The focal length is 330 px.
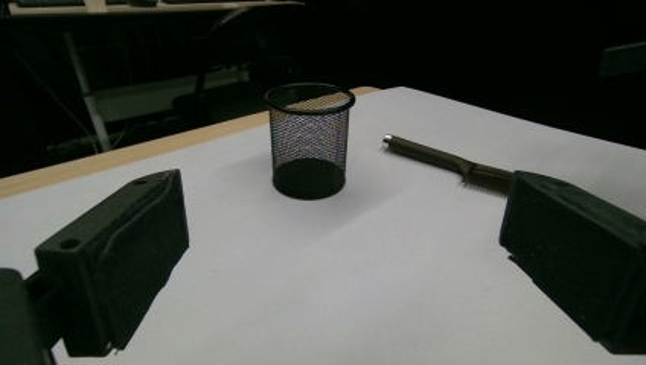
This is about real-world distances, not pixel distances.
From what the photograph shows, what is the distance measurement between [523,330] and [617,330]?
191mm

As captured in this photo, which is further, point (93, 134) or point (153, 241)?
point (93, 134)

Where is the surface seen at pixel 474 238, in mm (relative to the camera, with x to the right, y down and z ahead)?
(140, 51, 303)

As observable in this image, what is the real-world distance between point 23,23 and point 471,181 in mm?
1121

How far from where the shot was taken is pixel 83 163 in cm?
44.0

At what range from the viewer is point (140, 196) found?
86 millimetres

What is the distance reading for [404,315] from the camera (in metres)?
0.232

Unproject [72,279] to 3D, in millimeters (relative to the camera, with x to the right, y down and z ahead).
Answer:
(-50, 19, 66)

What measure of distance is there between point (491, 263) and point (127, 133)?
202.2 centimetres

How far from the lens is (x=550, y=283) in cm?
7.9

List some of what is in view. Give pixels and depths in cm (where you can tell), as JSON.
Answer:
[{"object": "dark comb", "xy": [442, 158], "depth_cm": 40.5}, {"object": "black mesh cup", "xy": [308, 140]}]

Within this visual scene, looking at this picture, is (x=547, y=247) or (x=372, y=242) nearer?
(x=547, y=247)

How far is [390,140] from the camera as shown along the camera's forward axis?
432 millimetres

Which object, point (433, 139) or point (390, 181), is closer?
point (390, 181)

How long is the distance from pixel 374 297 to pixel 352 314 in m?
0.022

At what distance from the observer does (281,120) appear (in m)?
0.308

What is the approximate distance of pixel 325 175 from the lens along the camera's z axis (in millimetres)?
338

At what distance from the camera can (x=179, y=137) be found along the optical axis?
0.520 meters
